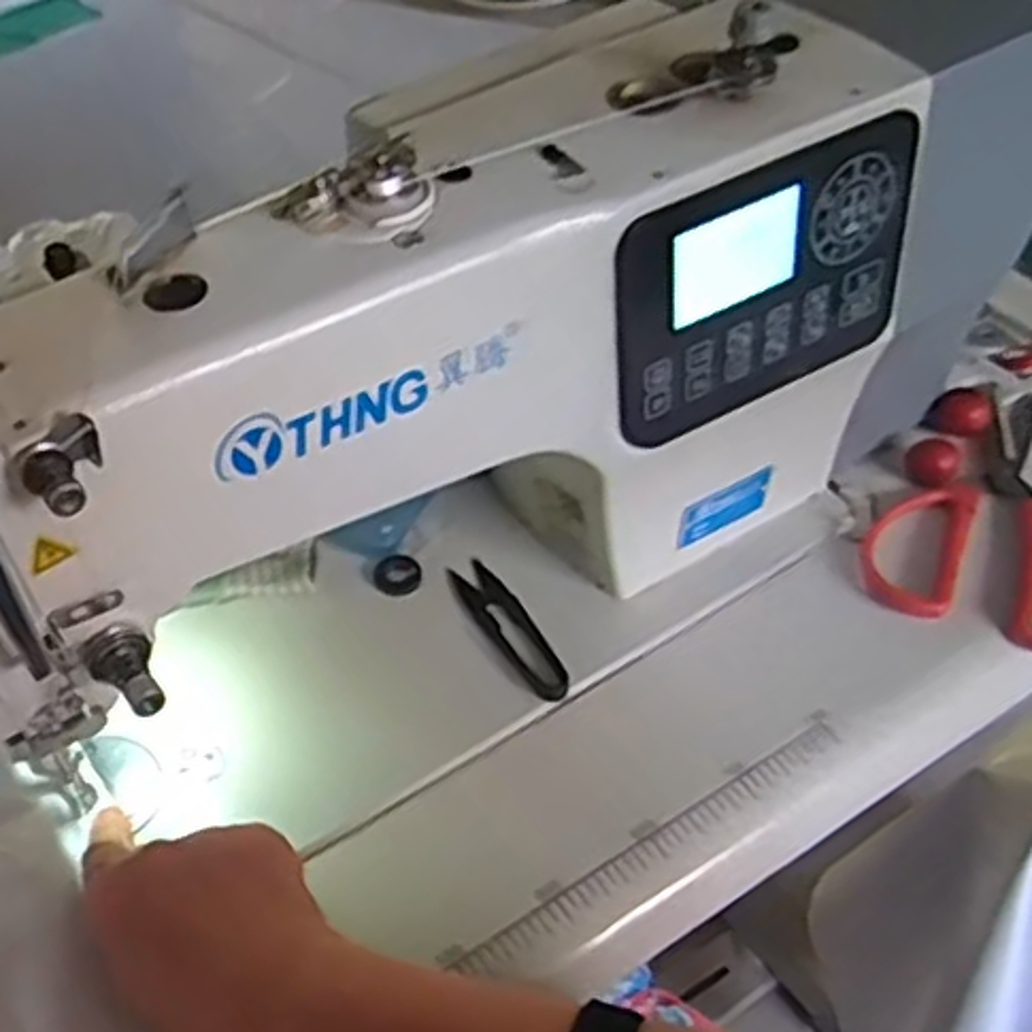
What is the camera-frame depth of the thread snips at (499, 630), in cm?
59.2
